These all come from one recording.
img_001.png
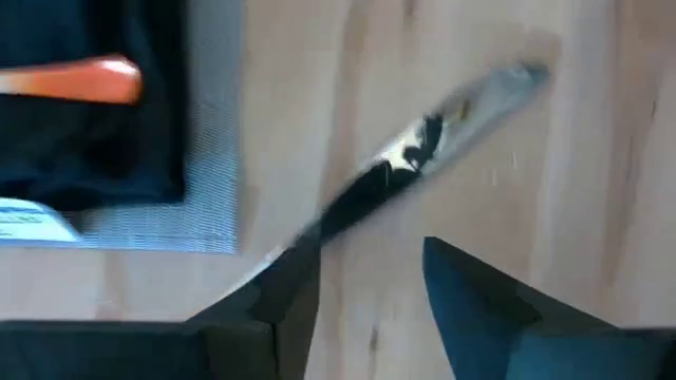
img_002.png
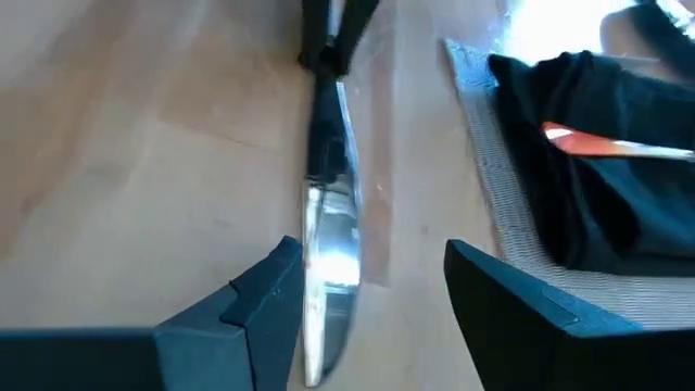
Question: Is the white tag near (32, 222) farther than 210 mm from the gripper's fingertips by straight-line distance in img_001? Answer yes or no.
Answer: no

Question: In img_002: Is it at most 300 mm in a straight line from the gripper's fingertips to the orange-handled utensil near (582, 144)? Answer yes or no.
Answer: yes

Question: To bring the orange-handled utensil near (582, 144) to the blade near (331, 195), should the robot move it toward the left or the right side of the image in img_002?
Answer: left

